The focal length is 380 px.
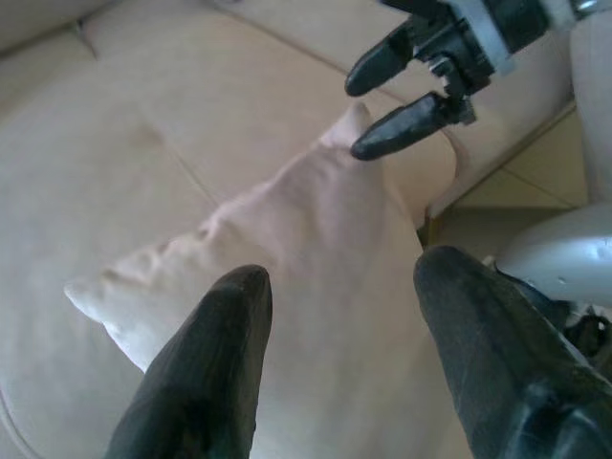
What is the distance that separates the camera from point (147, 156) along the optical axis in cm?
52.5

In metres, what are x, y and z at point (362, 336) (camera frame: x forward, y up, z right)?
(0.309, -0.082, 0.044)

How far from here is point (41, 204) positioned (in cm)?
50.6

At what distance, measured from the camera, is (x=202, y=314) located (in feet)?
0.237

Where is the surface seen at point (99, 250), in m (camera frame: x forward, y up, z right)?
(0.434, -0.019, -0.234)

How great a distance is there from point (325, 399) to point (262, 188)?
0.169 m

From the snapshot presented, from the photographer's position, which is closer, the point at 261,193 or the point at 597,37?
the point at 261,193

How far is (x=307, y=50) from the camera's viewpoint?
672 mm

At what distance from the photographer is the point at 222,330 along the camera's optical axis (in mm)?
68

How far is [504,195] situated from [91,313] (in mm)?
863

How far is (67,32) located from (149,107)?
21.10 inches

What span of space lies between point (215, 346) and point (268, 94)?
0.543m

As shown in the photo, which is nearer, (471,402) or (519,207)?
(471,402)

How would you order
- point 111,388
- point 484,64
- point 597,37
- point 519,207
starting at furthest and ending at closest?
1. point 519,207
2. point 597,37
3. point 111,388
4. point 484,64

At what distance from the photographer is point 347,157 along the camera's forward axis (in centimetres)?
31.3

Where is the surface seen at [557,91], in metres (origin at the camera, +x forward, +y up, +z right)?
(0.511, 0.189, 0.333)

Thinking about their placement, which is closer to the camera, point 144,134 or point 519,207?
point 144,134

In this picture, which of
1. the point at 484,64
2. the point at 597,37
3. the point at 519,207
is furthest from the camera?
the point at 519,207

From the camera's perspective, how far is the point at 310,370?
29.3 cm

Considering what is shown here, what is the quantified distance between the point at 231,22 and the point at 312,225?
70.0cm

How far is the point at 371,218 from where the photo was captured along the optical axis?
32.0cm

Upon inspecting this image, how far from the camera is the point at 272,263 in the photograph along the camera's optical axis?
28.1 cm

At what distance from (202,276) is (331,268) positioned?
3.84 inches
